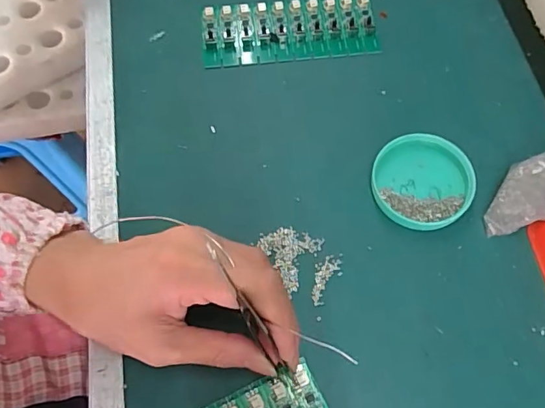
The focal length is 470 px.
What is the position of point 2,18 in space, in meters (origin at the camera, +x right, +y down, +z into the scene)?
(-0.344, -0.237, 0.637)

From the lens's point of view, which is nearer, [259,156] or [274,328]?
[274,328]

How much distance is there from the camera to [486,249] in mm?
298

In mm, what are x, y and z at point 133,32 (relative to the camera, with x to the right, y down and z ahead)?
(-108, -135, 383)

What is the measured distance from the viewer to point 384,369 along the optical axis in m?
0.271

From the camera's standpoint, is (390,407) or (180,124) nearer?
(390,407)

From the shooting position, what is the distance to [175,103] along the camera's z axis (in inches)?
14.17

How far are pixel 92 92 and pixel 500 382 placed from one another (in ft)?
1.118

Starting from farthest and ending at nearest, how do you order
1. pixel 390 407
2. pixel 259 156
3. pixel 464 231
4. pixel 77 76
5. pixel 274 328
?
pixel 77 76 > pixel 259 156 > pixel 464 231 > pixel 390 407 > pixel 274 328

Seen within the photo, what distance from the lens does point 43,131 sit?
62.4 centimetres

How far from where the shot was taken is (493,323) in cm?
27.9

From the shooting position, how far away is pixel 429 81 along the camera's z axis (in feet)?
1.168

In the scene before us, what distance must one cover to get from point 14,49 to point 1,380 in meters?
0.413

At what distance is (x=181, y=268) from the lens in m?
0.223

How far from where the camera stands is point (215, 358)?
0.790 ft

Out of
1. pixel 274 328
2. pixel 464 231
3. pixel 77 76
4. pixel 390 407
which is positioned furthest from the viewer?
pixel 77 76

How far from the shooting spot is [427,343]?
0.276 metres

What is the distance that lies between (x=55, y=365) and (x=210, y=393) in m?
0.207

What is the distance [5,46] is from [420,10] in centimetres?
50.1

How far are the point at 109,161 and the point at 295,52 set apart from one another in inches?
6.42

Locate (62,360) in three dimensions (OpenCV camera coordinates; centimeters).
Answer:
(-18.0, 13.5, 41.7)

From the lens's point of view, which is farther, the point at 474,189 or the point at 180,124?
the point at 180,124

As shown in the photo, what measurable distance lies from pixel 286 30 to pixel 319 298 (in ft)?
0.707
